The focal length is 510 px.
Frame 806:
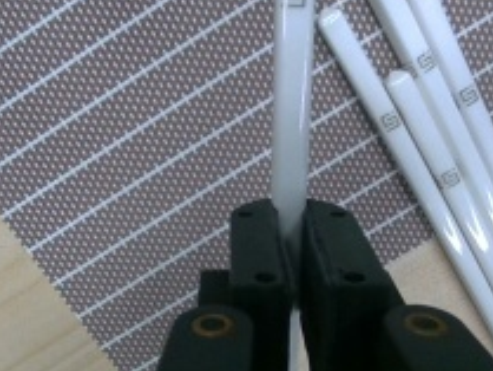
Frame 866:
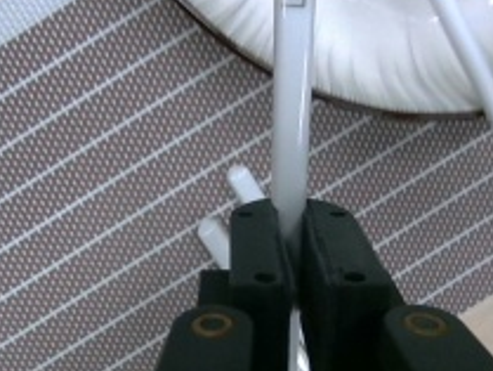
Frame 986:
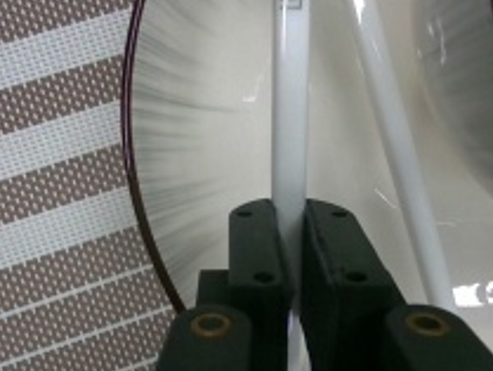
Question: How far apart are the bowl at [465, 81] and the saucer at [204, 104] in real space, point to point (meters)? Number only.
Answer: 0.064

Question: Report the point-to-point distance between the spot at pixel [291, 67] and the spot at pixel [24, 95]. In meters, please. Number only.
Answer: 0.082

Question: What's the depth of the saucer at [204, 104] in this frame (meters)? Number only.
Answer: 0.129

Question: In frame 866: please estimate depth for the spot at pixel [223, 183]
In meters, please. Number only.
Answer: 0.162

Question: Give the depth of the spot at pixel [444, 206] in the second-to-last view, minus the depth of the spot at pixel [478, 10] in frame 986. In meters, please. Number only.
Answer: 0.092

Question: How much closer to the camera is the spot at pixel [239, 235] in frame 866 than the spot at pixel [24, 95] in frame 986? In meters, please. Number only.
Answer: 0.047

